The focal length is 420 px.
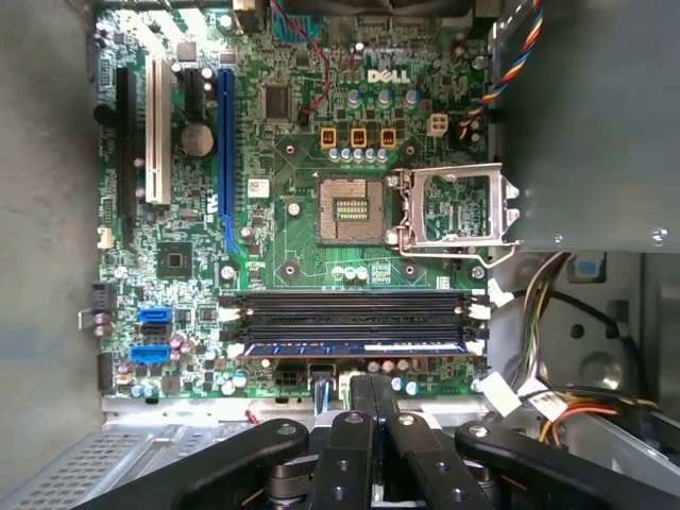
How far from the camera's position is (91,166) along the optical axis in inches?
10.22

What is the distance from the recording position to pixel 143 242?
263mm

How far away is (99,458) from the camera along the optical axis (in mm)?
226

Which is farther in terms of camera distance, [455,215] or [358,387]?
[455,215]

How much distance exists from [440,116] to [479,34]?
0.197 ft

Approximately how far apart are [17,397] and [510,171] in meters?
0.29

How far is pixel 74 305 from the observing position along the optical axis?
0.24m

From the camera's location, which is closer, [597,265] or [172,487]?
[172,487]

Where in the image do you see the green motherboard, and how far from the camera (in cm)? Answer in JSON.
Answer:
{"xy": [309, 149], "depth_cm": 26.4}

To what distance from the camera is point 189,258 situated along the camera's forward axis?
263mm

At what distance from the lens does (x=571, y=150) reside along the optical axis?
0.617 feet

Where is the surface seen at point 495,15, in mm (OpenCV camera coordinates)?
(89, -139, 237)

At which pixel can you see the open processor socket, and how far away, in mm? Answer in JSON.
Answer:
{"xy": [452, 213], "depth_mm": 266}

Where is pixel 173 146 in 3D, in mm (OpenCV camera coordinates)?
(-105, -71, 262)

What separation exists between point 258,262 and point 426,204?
11.2 centimetres

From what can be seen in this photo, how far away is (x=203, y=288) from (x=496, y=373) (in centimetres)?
18.4

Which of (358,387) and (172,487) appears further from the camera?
(358,387)

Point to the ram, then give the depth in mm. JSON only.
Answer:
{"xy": [350, 346], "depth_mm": 249}

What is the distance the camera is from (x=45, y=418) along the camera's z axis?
0.722 feet

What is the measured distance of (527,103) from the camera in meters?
0.23
